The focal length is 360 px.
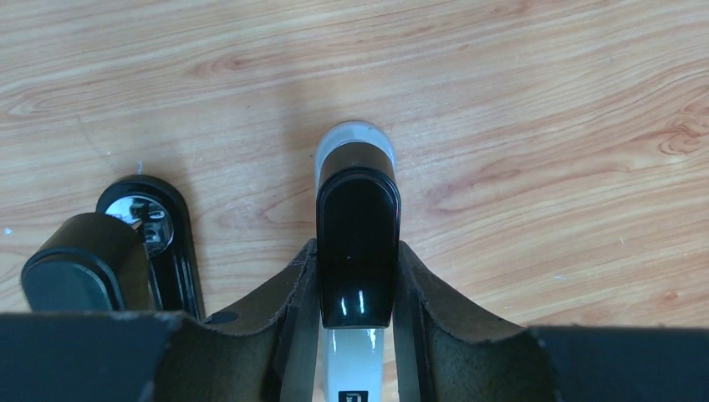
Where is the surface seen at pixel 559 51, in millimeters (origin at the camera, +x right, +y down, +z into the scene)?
(93, -72, 168)

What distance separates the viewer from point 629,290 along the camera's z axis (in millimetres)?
215

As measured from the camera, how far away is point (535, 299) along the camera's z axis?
207 mm

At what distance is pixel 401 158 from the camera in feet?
0.566

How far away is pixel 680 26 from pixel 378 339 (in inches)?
8.04

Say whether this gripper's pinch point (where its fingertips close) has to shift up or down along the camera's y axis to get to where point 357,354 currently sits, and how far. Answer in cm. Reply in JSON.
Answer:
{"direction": "down", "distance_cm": 4.4}

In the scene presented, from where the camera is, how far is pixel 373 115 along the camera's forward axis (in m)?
0.165

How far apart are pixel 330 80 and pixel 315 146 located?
0.030 m

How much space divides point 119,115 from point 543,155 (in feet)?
0.648

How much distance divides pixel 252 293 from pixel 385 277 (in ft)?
0.164

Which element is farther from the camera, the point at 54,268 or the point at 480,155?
the point at 480,155

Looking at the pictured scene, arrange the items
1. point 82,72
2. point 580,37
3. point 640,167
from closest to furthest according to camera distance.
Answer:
point 82,72 → point 580,37 → point 640,167

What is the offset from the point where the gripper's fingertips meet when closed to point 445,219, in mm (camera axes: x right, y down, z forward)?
(44, -10, 35)

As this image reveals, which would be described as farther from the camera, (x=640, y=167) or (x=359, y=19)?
(x=640, y=167)

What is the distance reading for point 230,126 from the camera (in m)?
0.158

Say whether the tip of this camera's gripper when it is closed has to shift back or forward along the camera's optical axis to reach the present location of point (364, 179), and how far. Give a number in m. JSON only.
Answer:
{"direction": "back", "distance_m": 0.039}

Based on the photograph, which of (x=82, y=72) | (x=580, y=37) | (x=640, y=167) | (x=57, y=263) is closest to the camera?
(x=57, y=263)

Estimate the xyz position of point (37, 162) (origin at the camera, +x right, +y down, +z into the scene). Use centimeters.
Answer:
(-13.8, -1.8, 15.2)

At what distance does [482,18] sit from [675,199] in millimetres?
152

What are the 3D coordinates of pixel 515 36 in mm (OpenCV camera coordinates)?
(70, -76, 163)

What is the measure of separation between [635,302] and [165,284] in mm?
264

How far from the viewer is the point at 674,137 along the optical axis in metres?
0.189

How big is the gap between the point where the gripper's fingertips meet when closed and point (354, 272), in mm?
27

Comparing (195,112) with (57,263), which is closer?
(57,263)

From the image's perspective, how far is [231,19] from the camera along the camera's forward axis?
14.6 cm

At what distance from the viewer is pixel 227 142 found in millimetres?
160

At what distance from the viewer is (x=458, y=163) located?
6.97 inches
